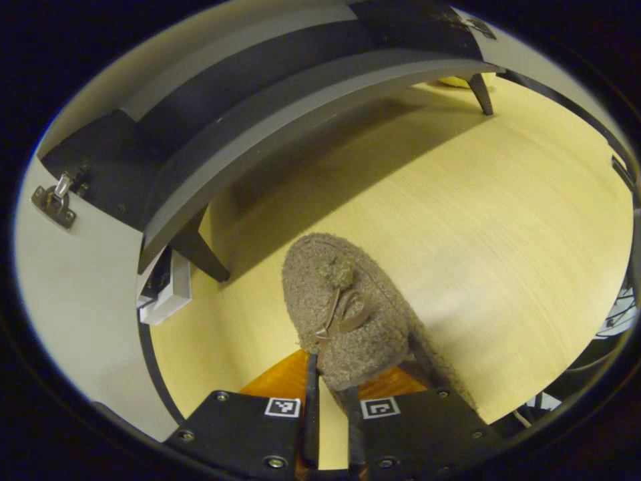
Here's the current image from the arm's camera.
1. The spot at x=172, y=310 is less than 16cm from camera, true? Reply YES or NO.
NO
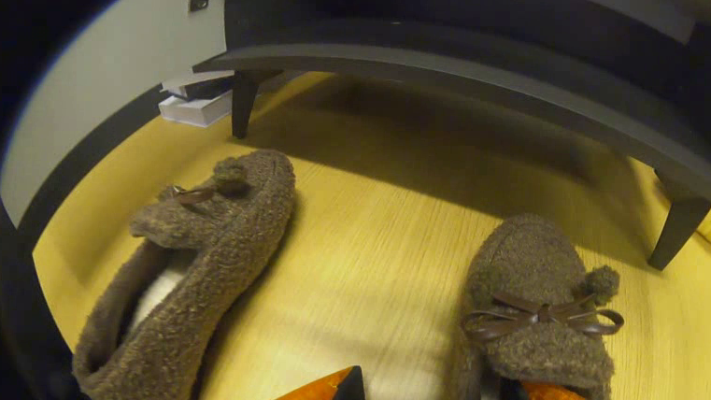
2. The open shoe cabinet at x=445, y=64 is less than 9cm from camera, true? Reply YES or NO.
NO
